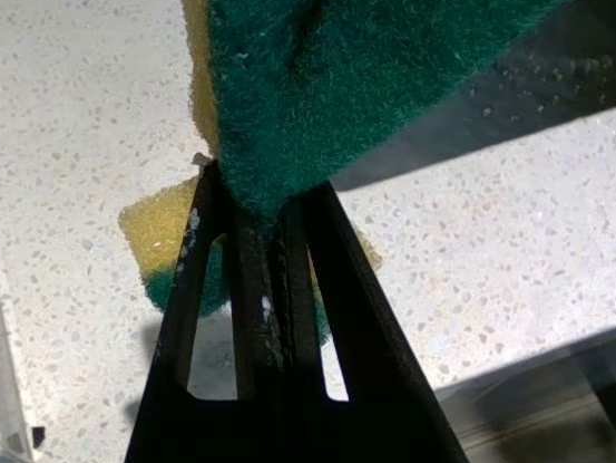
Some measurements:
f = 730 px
The image puts the surface at x=417, y=279 at a depth of 34.4 cm.
In the real scene, the surface at x=417, y=279 and the surface at x=512, y=370 are separated by 5.6 cm, point to point.
Measured from the camera, the surface at x=512, y=370 is 33.6 cm away.
Of the two, the surface at x=567, y=183 and the surface at x=74, y=295, the one nearest the camera is the surface at x=74, y=295.
The estimated depth of the surface at x=526, y=276 from the camera is 34.9 cm.
The distance from the camera to the surface at x=583, y=199 is 37.0 cm.
Looking through the camera, the surface at x=505, y=298 is about 34.4 cm away.
